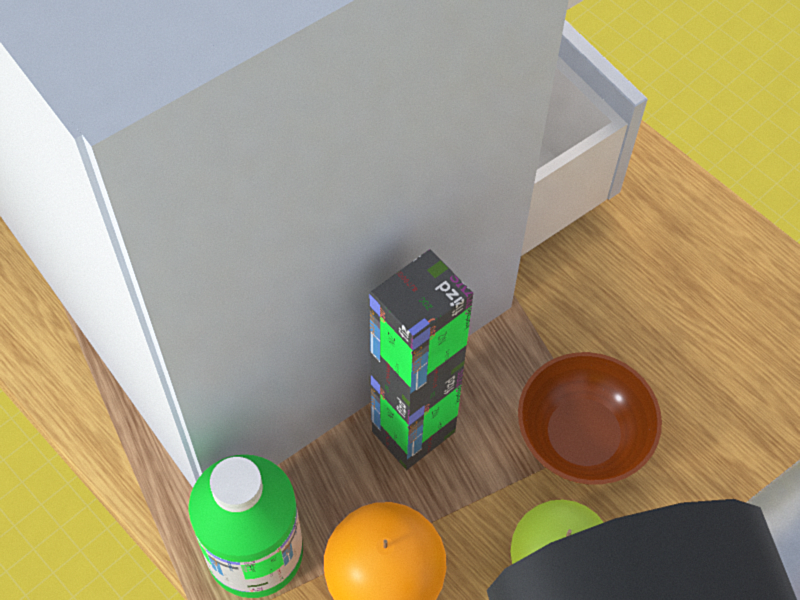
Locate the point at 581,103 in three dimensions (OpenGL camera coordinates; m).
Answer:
(0.133, 0.144, -0.936)

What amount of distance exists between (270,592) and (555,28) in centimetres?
41.8

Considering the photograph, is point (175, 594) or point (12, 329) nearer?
point (12, 329)

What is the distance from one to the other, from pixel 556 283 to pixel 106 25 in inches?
20.13

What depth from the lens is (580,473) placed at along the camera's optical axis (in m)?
0.894

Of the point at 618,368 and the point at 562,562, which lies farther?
the point at 618,368

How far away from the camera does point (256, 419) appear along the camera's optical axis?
822 millimetres

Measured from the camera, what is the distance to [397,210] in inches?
28.67

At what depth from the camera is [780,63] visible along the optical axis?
2.165 meters

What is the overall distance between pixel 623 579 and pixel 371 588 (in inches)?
16.16

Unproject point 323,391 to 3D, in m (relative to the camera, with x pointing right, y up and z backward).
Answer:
(-0.051, -0.061, -0.858)

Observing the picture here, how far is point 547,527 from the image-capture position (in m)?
0.825

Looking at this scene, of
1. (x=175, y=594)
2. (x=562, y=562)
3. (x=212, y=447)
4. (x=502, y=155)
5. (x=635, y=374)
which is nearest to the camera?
(x=562, y=562)

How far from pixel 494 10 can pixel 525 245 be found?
34.9 cm

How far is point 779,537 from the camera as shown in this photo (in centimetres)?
46.1

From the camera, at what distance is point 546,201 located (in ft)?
3.035

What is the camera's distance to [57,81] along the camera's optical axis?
0.530m
